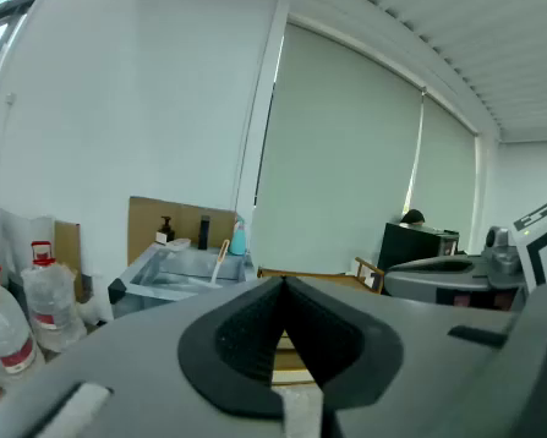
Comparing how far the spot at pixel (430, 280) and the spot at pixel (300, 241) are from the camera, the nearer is the spot at pixel (430, 280).
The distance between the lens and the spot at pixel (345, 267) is 160 cm.
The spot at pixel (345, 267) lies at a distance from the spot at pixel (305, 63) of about 174 cm.
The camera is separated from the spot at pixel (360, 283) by 113 cm.
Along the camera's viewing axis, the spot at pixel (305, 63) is 107 cm out.
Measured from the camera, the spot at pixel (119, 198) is 86 cm away.
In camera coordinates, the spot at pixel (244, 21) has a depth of 77 cm.
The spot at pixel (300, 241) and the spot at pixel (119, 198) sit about 121 cm from each other.
